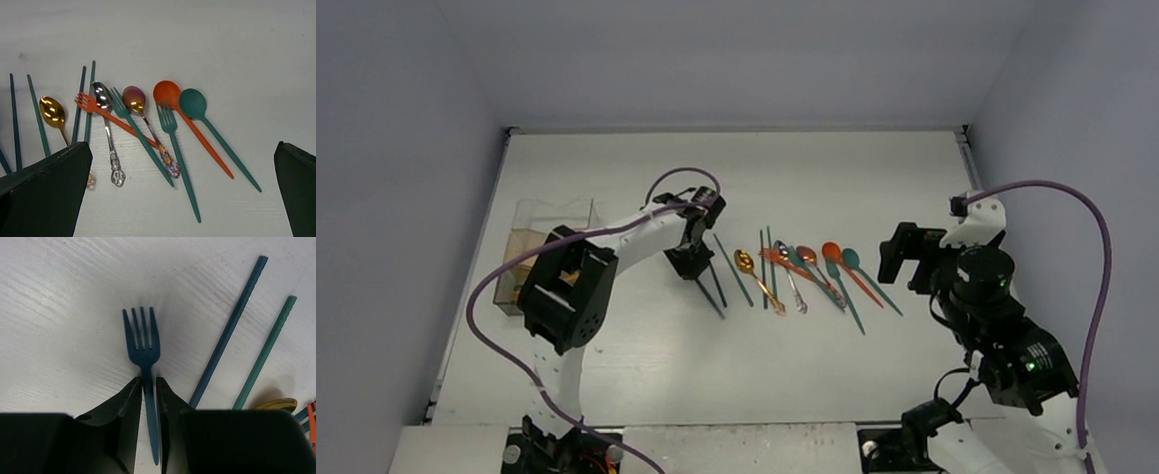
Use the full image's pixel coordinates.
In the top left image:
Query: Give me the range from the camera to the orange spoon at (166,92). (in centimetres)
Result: 46.4
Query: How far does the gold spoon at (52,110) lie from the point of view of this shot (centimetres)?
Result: 48.6
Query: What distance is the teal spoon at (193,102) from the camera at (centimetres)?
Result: 45.4
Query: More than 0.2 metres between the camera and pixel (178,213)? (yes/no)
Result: yes
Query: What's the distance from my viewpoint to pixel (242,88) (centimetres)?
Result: 45.4
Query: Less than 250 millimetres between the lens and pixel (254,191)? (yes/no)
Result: no
